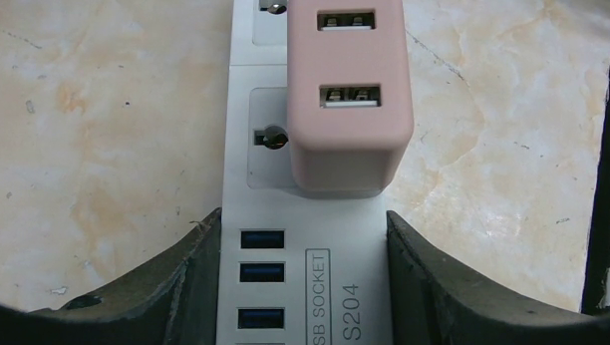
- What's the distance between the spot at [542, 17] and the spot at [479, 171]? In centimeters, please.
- It comes to 8 cm.
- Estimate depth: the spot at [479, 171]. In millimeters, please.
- Looks like 169 mm.
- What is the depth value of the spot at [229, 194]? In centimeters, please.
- 13 cm, roughly.
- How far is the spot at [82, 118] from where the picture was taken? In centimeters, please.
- Depth: 16 cm.
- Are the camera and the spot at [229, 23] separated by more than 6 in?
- yes
